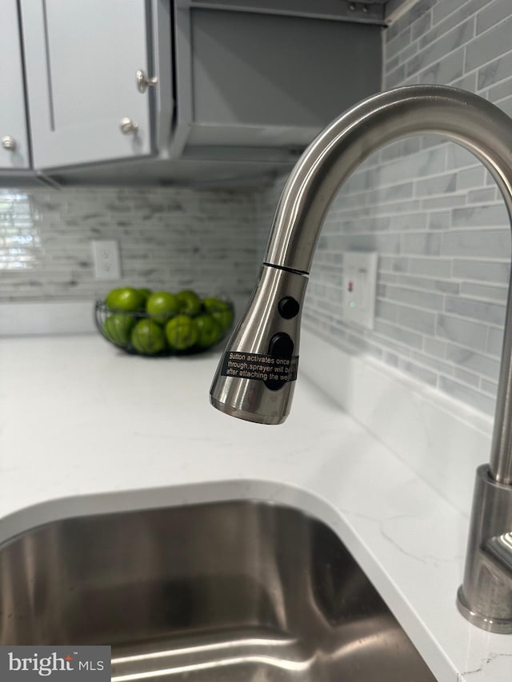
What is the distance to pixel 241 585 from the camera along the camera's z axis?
2.14 feet

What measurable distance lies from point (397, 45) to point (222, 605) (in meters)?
0.79

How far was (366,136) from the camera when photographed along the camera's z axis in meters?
0.30

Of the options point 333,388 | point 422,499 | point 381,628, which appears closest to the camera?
point 381,628

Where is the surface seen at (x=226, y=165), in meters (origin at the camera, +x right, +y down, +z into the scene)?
(-0.06, -0.38, 1.09)

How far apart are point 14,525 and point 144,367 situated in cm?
60

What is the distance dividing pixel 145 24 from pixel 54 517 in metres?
0.73

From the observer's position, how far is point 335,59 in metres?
0.74

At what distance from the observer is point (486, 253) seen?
1.70ft

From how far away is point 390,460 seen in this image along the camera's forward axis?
0.66 meters

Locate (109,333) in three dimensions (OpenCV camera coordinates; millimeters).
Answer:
(-348, -19, 1196)

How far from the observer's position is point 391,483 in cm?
60

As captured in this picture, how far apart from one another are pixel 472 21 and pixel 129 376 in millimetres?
825

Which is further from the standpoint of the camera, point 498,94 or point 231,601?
point 231,601

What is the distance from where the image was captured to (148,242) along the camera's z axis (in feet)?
4.83

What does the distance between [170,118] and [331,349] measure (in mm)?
464

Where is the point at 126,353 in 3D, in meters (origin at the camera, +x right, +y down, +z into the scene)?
(-0.32, 0.03, 1.24)

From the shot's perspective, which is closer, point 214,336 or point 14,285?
point 214,336

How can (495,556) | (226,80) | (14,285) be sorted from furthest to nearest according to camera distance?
(14,285)
(226,80)
(495,556)

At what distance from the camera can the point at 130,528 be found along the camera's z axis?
0.61 meters

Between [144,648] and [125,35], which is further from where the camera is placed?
[125,35]

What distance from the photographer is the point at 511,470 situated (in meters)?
0.35

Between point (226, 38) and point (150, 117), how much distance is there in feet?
0.67
